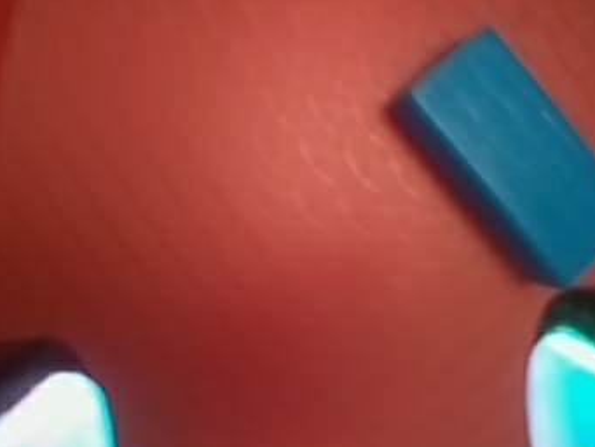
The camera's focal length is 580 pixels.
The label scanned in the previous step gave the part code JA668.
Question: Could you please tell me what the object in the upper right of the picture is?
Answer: It is a blue rectangular block.

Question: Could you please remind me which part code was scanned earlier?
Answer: It was JA668.

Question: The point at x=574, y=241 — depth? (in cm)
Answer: about 13.7cm

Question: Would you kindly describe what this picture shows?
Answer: A blue rectangular block lies on a red surface, with the brightly lit tips of what look like gripper fingers at the lower left and lower right edges.

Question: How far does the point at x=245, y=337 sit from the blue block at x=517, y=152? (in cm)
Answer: about 8.1cm

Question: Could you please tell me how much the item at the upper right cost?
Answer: Sorry, the photo can't tell me its price.

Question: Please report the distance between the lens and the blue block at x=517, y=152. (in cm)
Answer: about 13.5cm

